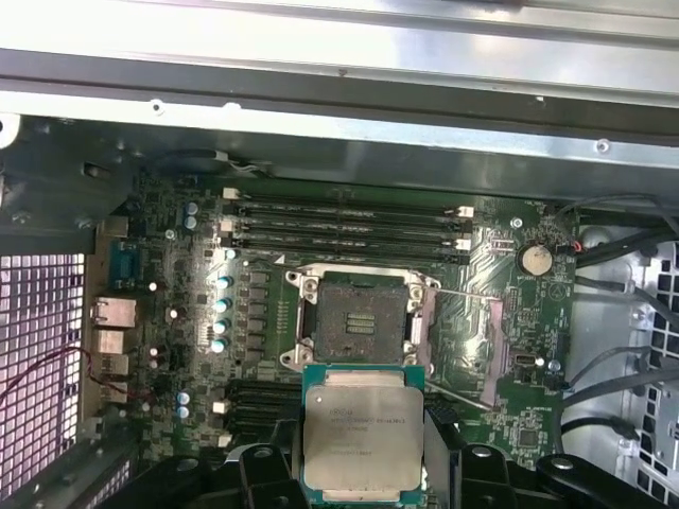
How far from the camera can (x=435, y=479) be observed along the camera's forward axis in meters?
0.129

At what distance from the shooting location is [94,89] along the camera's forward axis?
0.127 metres

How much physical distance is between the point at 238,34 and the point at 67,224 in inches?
7.09

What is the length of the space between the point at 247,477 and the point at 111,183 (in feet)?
0.565

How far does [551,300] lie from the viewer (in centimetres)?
28.5

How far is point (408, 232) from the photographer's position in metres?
0.279

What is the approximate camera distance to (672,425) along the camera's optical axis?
0.271 meters

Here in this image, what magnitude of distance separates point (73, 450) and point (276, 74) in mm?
241

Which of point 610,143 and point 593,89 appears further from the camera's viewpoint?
point 593,89

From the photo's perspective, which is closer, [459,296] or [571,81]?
[459,296]

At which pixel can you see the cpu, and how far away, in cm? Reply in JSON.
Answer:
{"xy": [363, 438], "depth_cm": 15.1}

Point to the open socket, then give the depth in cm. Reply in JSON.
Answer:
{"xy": [361, 323], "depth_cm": 28.0}

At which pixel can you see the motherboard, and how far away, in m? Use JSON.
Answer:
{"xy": [499, 317], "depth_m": 0.284}

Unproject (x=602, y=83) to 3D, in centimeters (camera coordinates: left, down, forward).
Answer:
(-19.3, -13.0, 30.4)

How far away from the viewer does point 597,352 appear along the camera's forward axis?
11.86 inches

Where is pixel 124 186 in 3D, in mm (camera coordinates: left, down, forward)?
(115, -40, 225)

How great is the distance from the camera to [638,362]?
0.985 ft

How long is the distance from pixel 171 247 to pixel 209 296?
0.135 ft

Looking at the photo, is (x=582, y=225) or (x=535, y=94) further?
(x=582, y=225)

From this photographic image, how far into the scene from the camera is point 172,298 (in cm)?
27.9
